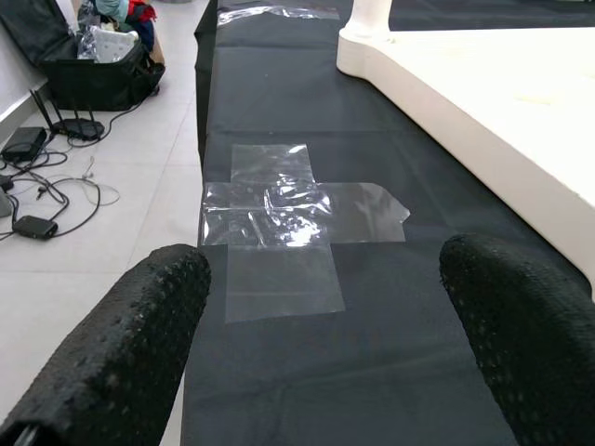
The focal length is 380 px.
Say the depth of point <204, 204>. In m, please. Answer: 0.232 m
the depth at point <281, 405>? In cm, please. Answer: 14.5 cm
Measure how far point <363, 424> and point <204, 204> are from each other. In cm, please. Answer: 15.1 cm
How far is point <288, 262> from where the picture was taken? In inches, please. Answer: 7.9 in
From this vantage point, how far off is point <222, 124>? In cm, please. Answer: 30.6 cm
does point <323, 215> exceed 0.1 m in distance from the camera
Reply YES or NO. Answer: YES
